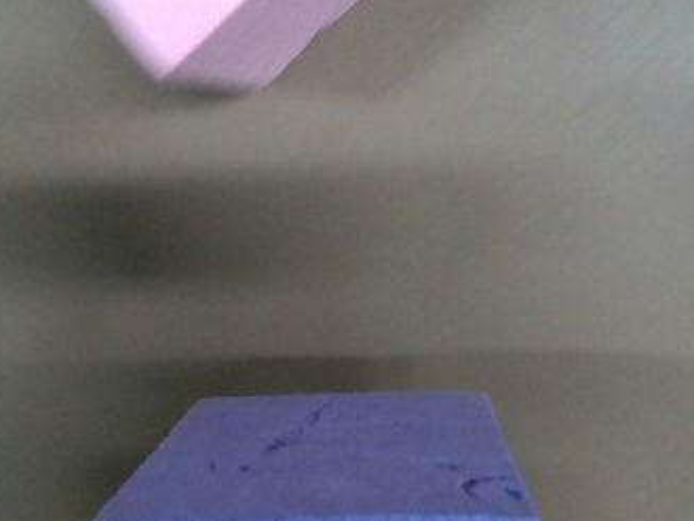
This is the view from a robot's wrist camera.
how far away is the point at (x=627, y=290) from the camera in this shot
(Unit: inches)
8.1 inches

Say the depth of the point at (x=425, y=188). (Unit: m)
0.211 meters

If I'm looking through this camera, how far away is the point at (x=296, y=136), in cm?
21.6 centimeters

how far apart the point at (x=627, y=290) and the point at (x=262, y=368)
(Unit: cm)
10.1 centimeters

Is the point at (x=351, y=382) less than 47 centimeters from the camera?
yes

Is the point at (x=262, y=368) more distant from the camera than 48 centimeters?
no

